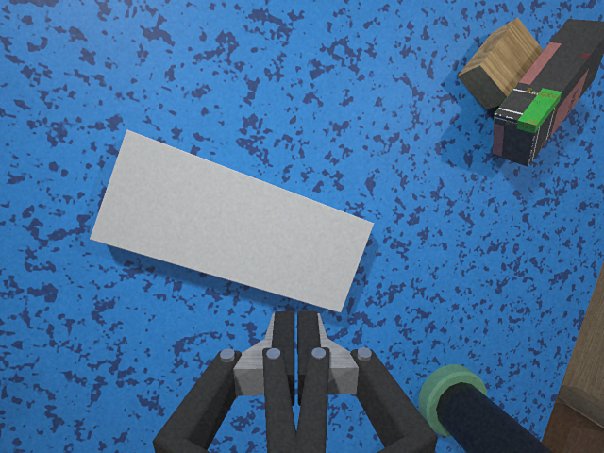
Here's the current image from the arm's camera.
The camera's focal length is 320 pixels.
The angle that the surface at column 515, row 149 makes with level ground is 90°.
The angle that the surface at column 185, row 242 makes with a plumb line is 90°.
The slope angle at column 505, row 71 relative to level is 0°.
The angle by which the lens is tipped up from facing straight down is 14°.
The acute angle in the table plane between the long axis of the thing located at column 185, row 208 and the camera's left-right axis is 20°.
